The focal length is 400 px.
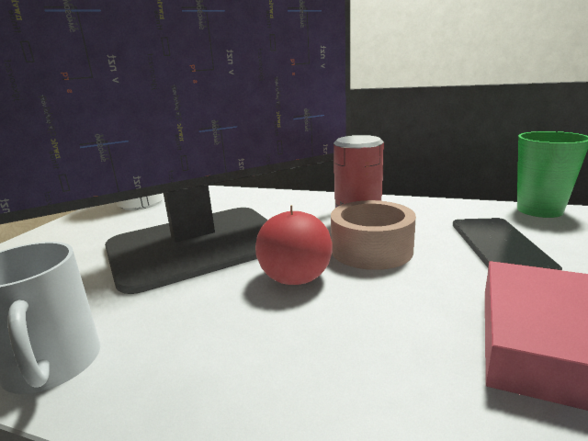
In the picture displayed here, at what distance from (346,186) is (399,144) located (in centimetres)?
40.3

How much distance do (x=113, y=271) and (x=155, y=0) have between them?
0.30 metres

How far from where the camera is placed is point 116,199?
0.47 metres

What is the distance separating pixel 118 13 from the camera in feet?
1.35

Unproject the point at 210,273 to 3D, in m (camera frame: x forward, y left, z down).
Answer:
(0.465, 0.097, 0.062)

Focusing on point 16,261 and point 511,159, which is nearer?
point 16,261

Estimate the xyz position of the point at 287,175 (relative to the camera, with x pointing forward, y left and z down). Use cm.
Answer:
(99.7, 1.7, -11.4)

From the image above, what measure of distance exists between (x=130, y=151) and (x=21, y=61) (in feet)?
0.42

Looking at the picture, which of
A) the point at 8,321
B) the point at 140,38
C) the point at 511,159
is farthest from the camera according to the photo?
the point at 511,159

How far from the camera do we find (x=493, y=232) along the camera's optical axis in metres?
0.51

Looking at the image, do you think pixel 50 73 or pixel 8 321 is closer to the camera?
pixel 8 321

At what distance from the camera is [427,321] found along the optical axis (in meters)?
0.36

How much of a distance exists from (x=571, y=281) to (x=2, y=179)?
1.798 feet

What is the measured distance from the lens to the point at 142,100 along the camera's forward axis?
1.468ft

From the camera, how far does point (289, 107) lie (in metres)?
0.54

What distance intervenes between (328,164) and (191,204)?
0.49 m

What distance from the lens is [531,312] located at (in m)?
0.30

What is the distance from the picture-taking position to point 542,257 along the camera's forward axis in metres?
0.44

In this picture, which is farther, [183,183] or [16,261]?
[183,183]

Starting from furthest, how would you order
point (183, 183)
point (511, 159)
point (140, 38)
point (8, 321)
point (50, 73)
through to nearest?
point (511, 159)
point (183, 183)
point (140, 38)
point (50, 73)
point (8, 321)

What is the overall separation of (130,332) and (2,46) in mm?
295

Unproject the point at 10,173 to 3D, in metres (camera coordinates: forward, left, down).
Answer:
(0.409, 0.291, -0.049)

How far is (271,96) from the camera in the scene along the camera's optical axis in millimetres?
520
